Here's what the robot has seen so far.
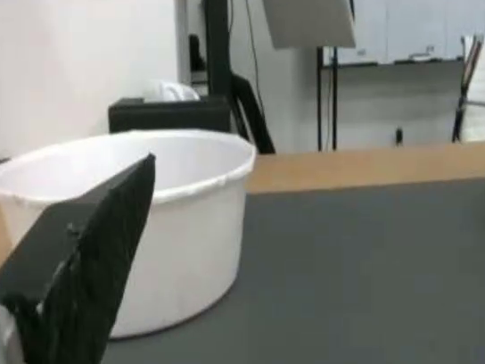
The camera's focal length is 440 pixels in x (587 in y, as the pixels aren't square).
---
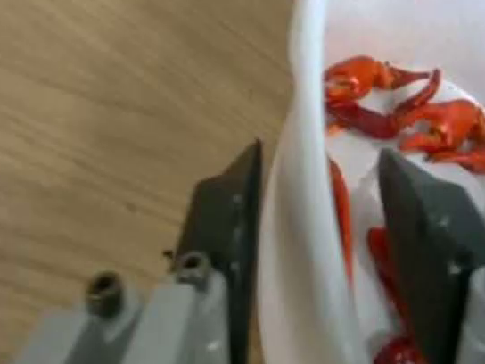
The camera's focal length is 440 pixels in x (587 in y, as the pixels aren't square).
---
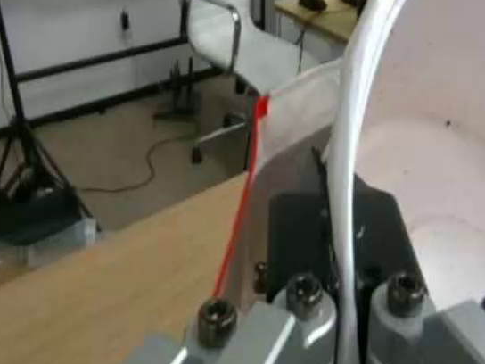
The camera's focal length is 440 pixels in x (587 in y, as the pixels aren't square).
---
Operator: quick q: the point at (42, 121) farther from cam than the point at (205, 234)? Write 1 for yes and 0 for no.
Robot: 1
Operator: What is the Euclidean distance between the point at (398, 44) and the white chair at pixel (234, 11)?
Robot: 178.3 centimetres
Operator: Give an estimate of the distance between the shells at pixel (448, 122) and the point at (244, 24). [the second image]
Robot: 10.3 centimetres
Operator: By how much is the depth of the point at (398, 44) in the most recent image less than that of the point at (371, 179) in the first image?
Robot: 49.7 centimetres
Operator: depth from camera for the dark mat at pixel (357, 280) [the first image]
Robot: 40.5 centimetres
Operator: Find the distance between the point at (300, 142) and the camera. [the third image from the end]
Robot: 316.8 centimetres
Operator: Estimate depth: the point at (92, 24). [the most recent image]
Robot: 271.6 centimetres
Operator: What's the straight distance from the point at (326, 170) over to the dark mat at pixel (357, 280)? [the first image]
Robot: 36.3 centimetres
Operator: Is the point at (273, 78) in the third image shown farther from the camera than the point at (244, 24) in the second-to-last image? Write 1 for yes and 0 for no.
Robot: 1
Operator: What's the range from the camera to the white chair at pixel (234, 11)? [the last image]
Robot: 189.7 centimetres
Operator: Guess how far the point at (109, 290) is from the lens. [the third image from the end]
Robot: 10.5 centimetres
